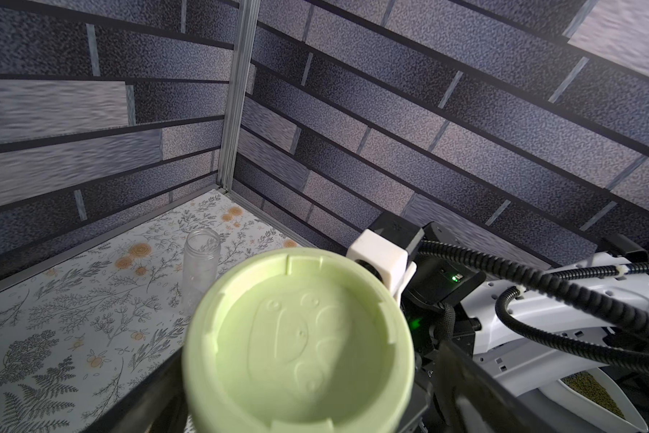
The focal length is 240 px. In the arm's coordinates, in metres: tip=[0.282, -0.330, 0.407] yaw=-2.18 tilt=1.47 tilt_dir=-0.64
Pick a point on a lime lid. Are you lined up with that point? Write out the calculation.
Lime lid: pixel (302, 345)
Spot straight below the gripper: (314, 352)
Offset right in the picture ≈ -0.008 m
Offset up in the picture ≈ -0.006 m (measured in the arm's xy plane; from this camera angle, the point appears above the landing spot)
Picture right, in the arm's axes = (cos(yaw), sin(yaw)) = (cos(-2.18), sin(-2.18)) = (-0.572, -0.820)
Picture up, in the arm's axes = (-sin(yaw), cos(yaw)) = (0.820, -0.572)
Move = offset right × picture right + offset up × picture up = -0.008 × (-0.572, -0.820) + (-0.006) × (0.820, -0.572) = (0.000, 0.010) m
Goal = tip + move = (0.282, -0.330) + (0.000, 0.010) = (0.282, -0.320) m
Distance to move = √(0.000² + 0.010²) = 0.010 m
Lined up (within 0.02 m)? 0.010 < 0.02, so yes
